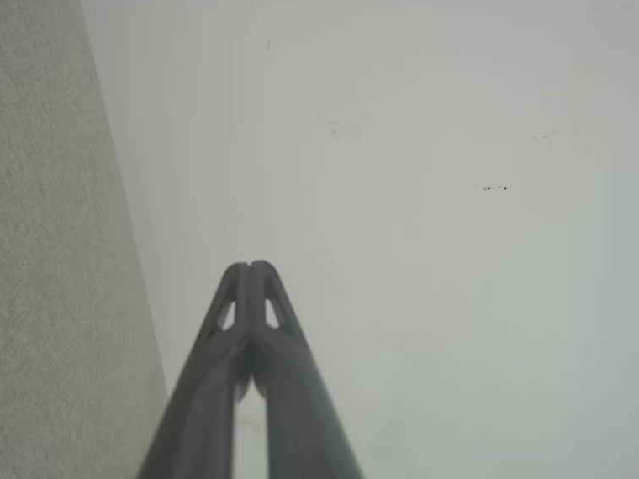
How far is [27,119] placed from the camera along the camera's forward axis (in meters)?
0.22

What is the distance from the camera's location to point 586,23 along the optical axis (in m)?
0.56

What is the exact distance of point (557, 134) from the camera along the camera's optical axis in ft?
2.11

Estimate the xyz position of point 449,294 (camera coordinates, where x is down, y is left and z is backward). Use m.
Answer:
(0.102, -0.236, -0.790)

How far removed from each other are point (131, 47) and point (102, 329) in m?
0.36

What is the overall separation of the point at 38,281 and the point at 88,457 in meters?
0.15

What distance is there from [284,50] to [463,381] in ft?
2.39

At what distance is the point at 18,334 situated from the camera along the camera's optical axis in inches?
7.97

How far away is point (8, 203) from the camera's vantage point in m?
0.20

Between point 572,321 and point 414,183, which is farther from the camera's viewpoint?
point 572,321

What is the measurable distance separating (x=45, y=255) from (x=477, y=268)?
0.69 metres

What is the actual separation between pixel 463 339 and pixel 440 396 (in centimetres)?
13.8

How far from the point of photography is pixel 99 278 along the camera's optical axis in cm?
31.4

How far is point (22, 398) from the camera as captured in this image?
8.06 inches

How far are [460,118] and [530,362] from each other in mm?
547

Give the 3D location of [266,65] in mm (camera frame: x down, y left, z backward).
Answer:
(-224, 69, -526)

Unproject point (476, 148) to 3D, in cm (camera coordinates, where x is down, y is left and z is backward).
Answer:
(-13.4, -22.8, -63.7)

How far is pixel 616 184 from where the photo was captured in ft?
2.31

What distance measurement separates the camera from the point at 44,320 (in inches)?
9.01

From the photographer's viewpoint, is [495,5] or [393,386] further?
[393,386]

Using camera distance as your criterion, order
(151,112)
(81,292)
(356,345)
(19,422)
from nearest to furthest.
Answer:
(19,422) < (81,292) < (151,112) < (356,345)

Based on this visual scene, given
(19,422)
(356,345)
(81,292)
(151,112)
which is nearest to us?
(19,422)

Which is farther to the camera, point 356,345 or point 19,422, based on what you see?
point 356,345
